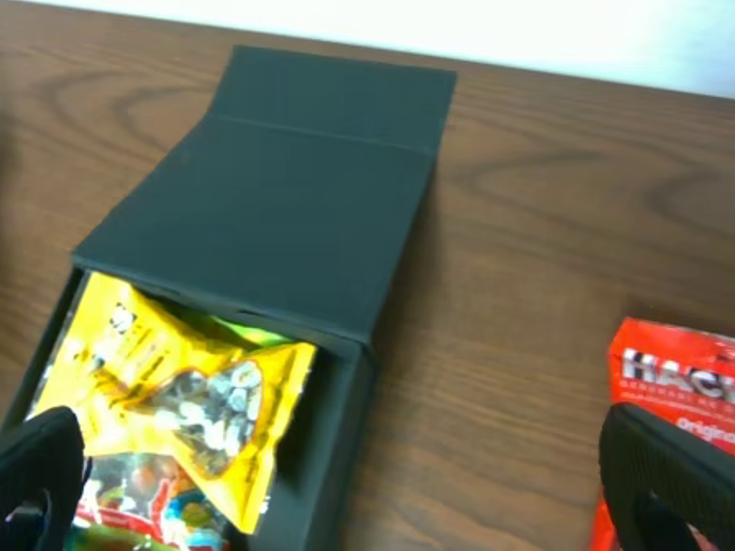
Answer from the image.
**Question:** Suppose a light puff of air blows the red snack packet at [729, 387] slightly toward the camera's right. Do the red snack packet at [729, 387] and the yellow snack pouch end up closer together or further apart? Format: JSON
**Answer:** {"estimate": "further apart"}

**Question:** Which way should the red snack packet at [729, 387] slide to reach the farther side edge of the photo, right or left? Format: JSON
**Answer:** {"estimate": "left"}

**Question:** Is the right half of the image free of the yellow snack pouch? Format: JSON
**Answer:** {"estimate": "yes"}

